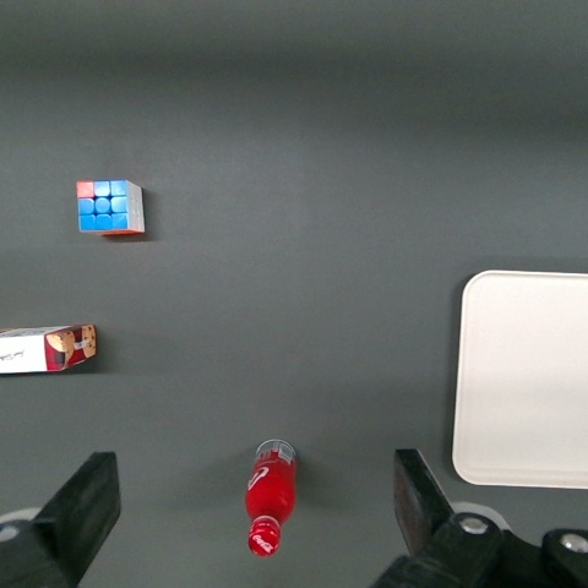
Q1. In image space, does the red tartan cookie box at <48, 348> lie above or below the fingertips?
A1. above

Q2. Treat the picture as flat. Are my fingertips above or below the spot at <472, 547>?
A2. above

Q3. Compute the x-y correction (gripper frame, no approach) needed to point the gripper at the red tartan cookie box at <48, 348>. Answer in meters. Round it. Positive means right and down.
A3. [-0.24, 0.06]

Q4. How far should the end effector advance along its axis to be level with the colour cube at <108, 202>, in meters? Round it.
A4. 0.38

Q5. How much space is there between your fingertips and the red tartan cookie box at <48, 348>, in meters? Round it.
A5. 0.42

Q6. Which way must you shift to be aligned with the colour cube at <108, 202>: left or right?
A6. left

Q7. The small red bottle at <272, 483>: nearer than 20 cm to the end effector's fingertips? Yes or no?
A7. no

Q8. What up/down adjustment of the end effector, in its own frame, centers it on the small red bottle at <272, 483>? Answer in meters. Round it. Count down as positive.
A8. 0.18

